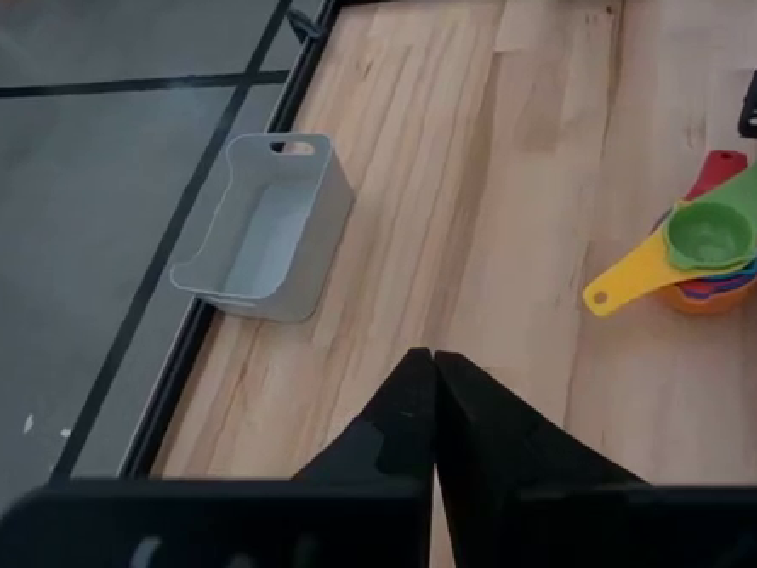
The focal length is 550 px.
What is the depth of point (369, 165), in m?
0.648
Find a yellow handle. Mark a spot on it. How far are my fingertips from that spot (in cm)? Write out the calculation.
Where the fingertips would meet: at (439, 380), depth ≈ 11.0 cm
Yellow handle: at (643, 271), depth ≈ 42.4 cm
Forward = object depth − fingertip depth = 42.4 − 11.0 = 31.4 cm
Right of the fingertips ≈ 18.8 cm
Down from the fingertips ≈ -2.9 cm
Straight-line distance = √(forward² + right² + down²) = √(31.4² + 18.8² + (-2.9)²) = 36.7 cm
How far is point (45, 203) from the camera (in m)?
2.346
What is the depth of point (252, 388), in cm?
56.2
